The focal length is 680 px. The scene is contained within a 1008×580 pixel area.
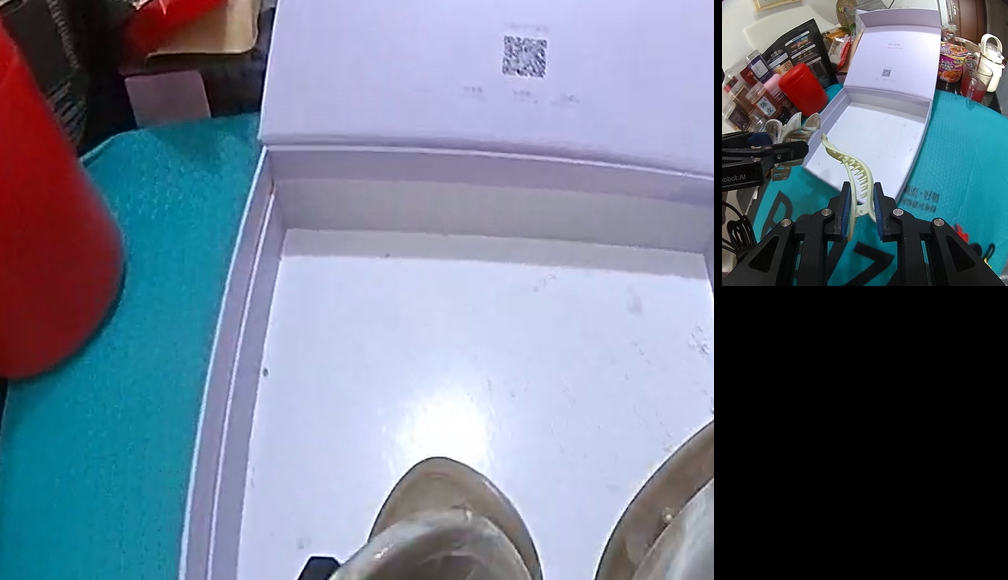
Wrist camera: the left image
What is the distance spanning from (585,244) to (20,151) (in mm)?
259

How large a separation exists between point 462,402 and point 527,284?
0.226ft

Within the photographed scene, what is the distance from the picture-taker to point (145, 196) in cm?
35.2

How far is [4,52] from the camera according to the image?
22.5 centimetres

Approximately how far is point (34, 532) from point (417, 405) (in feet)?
0.587

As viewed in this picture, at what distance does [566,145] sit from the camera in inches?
10.87

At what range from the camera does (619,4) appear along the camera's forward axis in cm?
27.7

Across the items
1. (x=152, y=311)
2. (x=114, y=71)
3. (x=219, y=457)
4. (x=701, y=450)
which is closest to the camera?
(x=701, y=450)

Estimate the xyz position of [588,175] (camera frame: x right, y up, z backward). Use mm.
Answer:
(100, 53, -283)

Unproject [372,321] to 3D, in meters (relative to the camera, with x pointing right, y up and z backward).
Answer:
(0.007, -0.014, -0.301)

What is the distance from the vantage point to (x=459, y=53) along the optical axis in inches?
11.11

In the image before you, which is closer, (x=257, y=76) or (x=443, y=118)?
(x=443, y=118)

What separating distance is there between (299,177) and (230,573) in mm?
169

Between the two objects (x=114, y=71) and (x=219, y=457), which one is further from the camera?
(x=114, y=71)

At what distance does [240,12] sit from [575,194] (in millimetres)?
189

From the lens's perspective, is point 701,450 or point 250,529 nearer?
point 701,450

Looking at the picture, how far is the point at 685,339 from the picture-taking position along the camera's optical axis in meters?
0.286

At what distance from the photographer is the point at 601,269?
31.0 centimetres

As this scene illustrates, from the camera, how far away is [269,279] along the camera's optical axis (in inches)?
11.83

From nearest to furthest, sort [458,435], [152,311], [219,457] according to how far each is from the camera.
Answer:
1. [219,457]
2. [458,435]
3. [152,311]

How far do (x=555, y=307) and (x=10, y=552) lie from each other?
0.890 ft

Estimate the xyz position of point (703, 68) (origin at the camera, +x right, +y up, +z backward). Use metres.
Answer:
(0.153, 0.109, -0.272)

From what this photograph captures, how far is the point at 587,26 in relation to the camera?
278 millimetres
